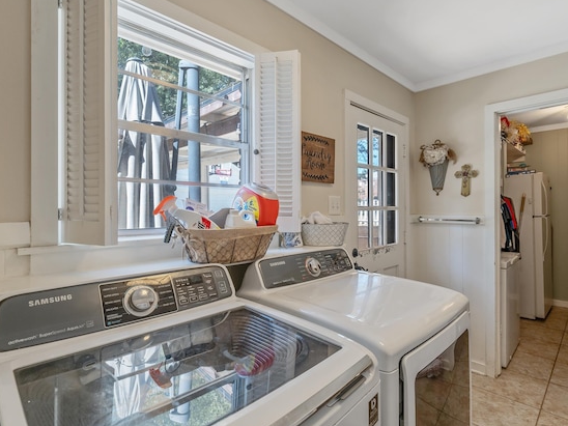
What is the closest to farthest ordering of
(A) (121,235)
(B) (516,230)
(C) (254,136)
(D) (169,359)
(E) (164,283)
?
(D) (169,359)
(E) (164,283)
(A) (121,235)
(C) (254,136)
(B) (516,230)

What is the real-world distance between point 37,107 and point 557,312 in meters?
5.23

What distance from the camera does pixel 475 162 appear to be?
2.56 metres

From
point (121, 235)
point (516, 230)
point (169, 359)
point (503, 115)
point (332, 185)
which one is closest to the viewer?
point (169, 359)

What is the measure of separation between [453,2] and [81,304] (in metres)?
2.21

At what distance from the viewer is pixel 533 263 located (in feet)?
11.5

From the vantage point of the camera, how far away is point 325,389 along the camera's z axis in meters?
0.62

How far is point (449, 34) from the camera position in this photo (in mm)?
2011

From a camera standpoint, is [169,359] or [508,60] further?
[508,60]

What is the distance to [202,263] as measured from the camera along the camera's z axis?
1119 millimetres

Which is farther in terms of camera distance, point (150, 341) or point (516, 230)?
point (516, 230)

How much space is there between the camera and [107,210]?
0.92 m

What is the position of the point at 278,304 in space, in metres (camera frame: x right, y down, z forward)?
(-0.02, 0.32, 1.08)

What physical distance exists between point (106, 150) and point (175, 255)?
546 mm

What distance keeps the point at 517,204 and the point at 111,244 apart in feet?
13.9

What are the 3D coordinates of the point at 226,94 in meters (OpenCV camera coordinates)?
(-0.30, -0.62, 1.63)

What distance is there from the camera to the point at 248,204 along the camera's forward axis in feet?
4.34

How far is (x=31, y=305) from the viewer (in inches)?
30.1

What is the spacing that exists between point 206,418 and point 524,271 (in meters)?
4.23

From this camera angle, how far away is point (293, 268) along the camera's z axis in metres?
1.30

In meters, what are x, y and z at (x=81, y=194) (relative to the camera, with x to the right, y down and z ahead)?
(-0.64, -0.06, 1.00)

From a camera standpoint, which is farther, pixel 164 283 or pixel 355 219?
pixel 355 219

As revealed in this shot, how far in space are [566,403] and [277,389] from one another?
2600mm
